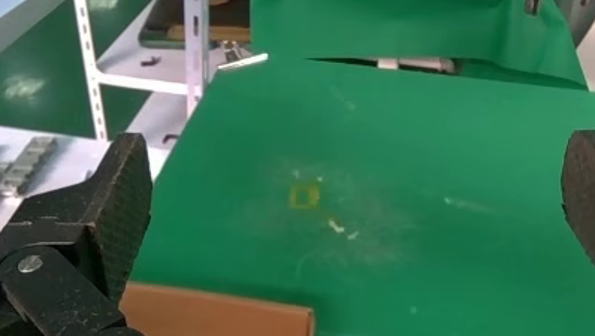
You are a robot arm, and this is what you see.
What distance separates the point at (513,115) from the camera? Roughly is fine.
Close to 84 centimetres.
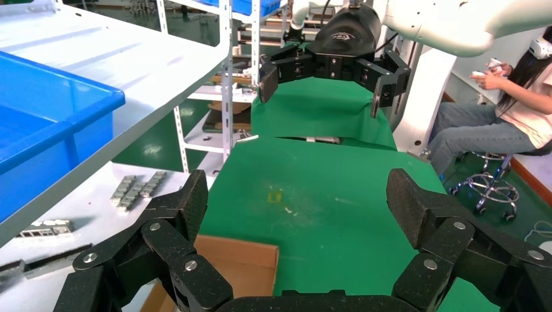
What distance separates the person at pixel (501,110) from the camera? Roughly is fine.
Close to 167 centimetres.
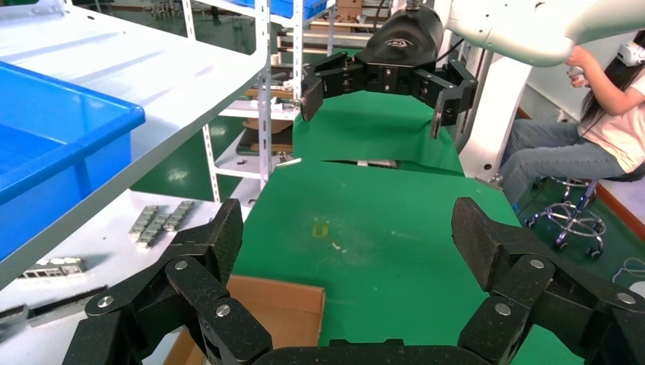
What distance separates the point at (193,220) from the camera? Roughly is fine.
Close to 89 centimetres.
